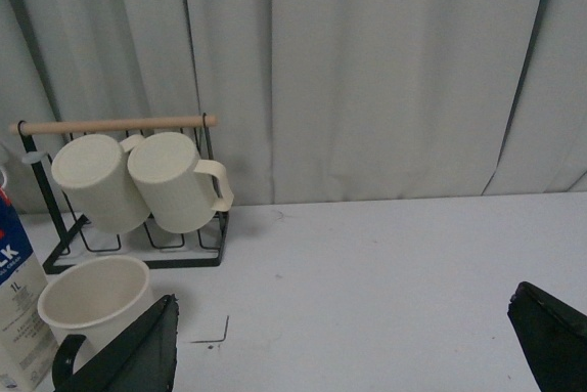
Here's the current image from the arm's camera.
What's the straight-line gap from fingertip to the cup at (172, 177)? Tell me briefly. Answer: 35.2 centimeters from the fingertips.
